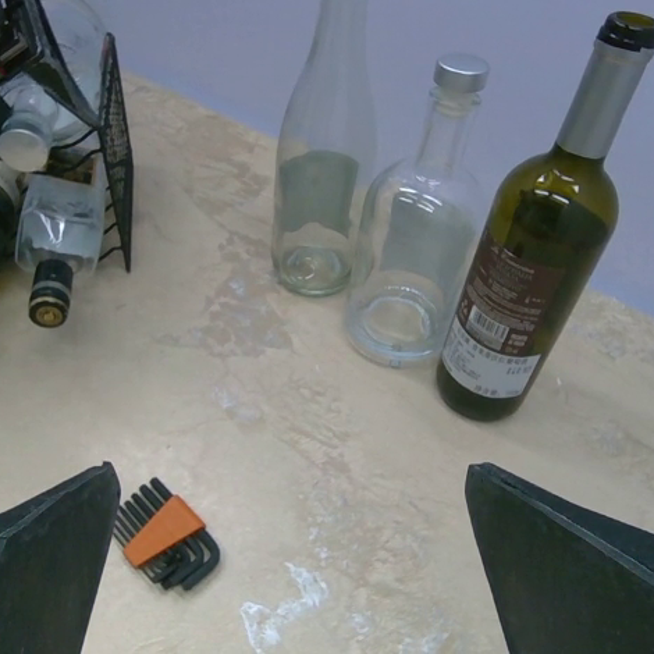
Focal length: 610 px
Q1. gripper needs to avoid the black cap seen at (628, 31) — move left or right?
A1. left

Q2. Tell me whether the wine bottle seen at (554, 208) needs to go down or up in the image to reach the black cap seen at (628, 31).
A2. up

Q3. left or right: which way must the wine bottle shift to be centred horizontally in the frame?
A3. left

